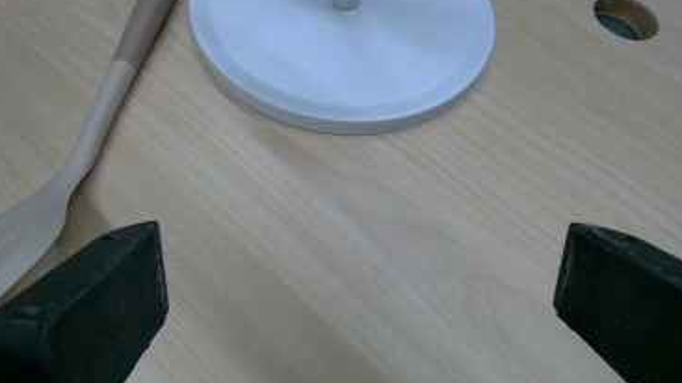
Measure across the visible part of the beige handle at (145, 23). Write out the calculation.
Real size ≈ 1.8 cm
Edge pixels: (130, 15), (156, 29)
Apparent size = sqrt((156 - 130)^2 + (29 - 15)^2) = 30 px
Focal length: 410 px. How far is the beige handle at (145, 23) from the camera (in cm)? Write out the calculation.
Distance = focal length * real size / apparent size = 410 * 1.8 / 30 = 24.6 cm
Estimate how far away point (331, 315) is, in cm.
19.7
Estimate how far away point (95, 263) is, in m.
0.069
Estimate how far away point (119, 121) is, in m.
0.235
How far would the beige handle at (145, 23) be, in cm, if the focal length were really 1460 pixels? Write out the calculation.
Distance = focal length * real size / apparent size = 1460 * 1.8 / 30 = 87.6 cm
